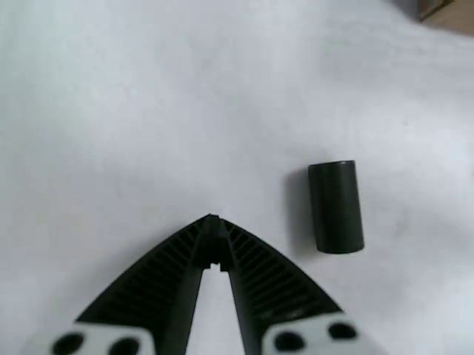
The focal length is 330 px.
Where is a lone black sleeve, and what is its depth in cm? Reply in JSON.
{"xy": [336, 207], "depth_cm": 12.7}
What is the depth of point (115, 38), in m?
0.133
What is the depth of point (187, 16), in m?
0.136
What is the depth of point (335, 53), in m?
0.142
